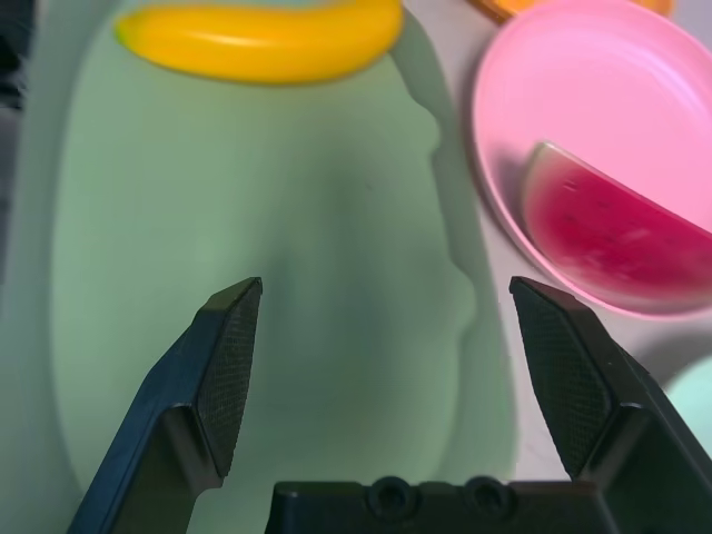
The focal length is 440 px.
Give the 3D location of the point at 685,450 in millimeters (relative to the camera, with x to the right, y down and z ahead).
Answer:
(53, 29, 68)

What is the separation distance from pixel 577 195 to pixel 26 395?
0.858 ft

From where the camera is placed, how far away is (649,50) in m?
0.290

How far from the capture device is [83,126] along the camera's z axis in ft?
0.708

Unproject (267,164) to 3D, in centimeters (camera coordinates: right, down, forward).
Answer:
(-4.4, -5.5, 23.3)

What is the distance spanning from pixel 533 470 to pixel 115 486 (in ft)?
0.671

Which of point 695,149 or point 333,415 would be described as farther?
point 695,149

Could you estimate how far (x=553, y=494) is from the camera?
0.063m

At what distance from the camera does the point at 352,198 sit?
0.237 meters

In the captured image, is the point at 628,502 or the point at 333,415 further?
the point at 333,415

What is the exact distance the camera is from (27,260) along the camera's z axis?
0.634 ft

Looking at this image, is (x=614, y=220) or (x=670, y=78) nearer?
(x=614, y=220)

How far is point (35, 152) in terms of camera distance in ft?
0.681

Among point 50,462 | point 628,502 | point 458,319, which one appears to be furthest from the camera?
point 458,319

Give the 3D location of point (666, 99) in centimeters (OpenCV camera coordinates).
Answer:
(21.5, -11.4, 29.4)

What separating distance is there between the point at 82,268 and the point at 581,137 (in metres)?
0.293

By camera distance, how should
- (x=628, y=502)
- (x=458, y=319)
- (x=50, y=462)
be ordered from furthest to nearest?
(x=458, y=319) > (x=50, y=462) > (x=628, y=502)

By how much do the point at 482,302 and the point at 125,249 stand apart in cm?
18.0

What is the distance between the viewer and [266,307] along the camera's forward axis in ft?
0.690

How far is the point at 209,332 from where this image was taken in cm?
9.5

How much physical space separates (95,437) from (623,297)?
264mm

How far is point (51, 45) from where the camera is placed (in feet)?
0.727

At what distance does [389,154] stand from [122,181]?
5.55 inches
